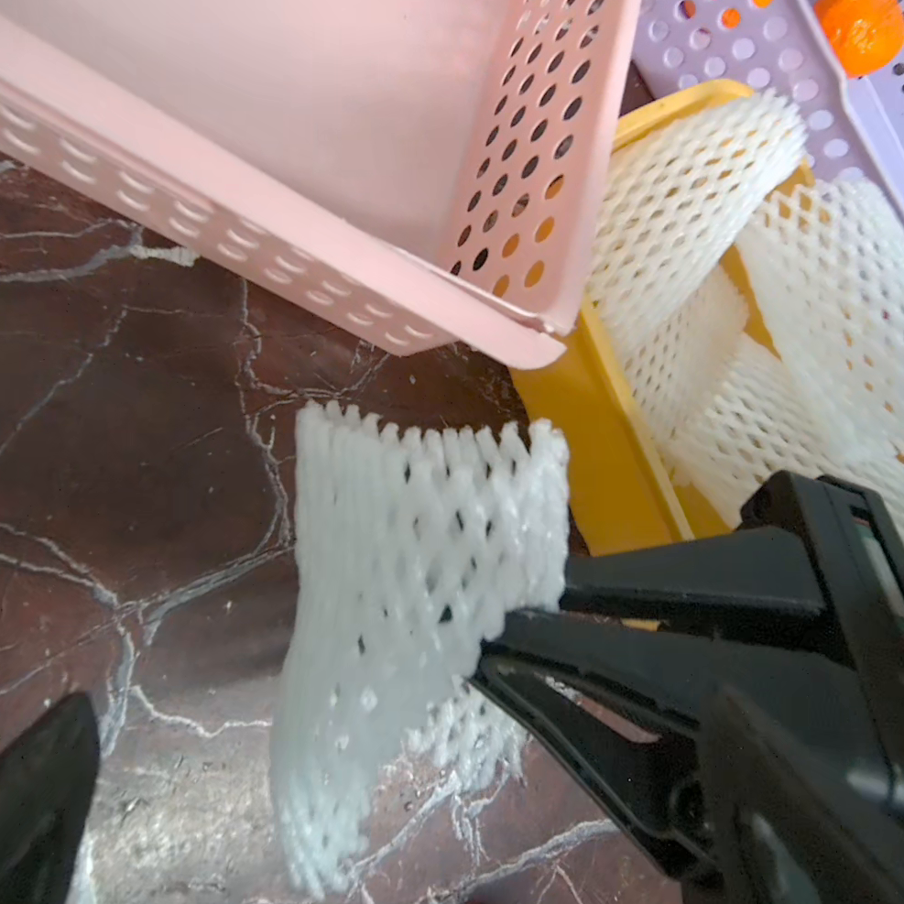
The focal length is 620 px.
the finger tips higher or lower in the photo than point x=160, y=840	Higher.
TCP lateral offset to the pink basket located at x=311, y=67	Left: 3.2 centimetres.
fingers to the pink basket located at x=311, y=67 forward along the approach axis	19.4 centimetres.
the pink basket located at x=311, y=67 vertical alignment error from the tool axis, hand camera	Up: 7.7 centimetres.
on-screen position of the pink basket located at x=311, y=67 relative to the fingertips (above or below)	Above.
